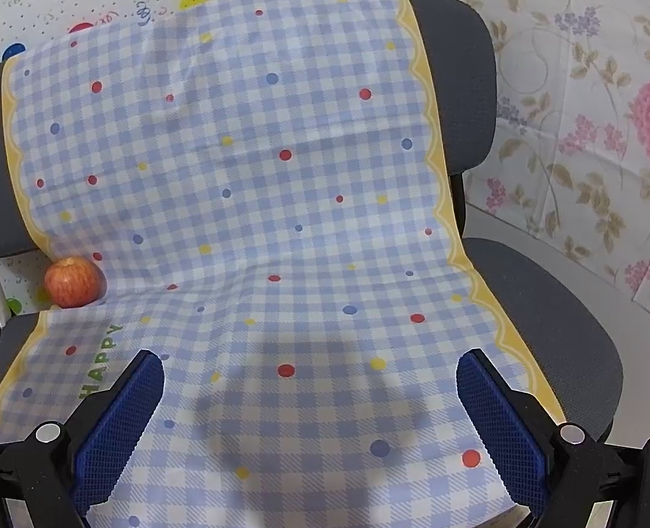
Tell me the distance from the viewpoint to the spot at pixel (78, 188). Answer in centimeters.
Roughly 38.1 cm

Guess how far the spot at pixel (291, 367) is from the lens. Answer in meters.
Roughly 0.324 m

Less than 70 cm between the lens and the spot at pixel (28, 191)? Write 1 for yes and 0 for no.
1

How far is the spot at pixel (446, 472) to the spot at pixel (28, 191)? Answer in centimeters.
Roughly 55.5 cm

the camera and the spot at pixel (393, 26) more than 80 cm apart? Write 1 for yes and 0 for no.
0

